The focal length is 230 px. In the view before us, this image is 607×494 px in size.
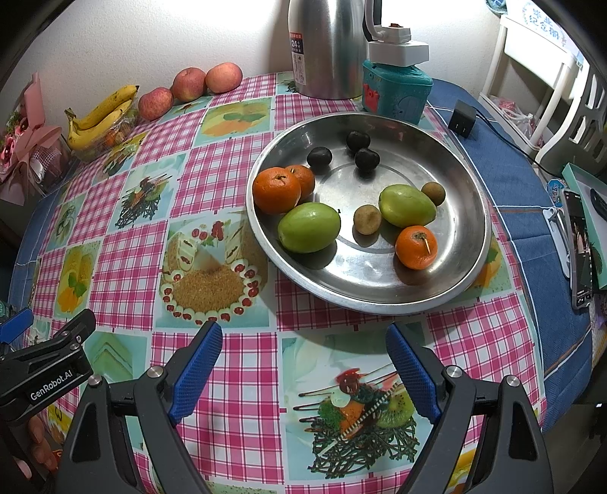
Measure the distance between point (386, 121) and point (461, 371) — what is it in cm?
27.0

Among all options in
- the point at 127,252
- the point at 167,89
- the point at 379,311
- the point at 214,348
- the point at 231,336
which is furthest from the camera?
the point at 167,89

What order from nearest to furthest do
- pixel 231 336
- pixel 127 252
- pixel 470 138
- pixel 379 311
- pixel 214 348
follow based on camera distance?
pixel 214 348
pixel 379 311
pixel 231 336
pixel 127 252
pixel 470 138

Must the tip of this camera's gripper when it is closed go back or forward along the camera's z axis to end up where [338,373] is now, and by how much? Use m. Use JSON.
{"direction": "forward", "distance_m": 0.026}

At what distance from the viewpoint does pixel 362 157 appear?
0.722 ft

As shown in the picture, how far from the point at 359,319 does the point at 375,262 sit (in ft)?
0.170

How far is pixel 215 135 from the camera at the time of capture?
28.6 centimetres

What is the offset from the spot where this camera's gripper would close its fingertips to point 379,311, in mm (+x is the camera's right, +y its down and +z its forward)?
(50, -4, 16)

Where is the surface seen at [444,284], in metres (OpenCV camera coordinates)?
(0.112, 0.018, 0.159)

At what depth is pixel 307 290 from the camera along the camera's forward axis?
15.5 cm

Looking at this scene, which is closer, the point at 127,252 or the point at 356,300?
the point at 356,300

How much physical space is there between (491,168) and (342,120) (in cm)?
23.2

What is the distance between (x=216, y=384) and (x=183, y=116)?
0.429m

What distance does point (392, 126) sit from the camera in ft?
0.759

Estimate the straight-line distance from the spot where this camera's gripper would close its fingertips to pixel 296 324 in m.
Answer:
0.051

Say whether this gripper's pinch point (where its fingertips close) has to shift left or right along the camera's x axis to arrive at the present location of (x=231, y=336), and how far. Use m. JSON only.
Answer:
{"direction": "left", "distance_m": 0.059}

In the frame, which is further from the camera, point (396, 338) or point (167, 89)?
point (167, 89)

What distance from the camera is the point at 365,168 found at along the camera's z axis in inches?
8.87

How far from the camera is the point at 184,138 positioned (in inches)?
11.55

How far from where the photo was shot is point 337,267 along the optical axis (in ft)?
0.636

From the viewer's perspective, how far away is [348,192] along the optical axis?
22.6cm

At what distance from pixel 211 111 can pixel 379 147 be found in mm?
289

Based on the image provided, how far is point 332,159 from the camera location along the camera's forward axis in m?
0.245

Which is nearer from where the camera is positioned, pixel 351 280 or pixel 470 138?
pixel 351 280

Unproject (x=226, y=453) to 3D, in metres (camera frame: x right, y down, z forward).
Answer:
(-0.058, 0.147, 0.126)

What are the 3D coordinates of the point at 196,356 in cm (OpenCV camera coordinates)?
(-4.1, 3.6, 7.7)

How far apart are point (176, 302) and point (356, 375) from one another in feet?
0.550
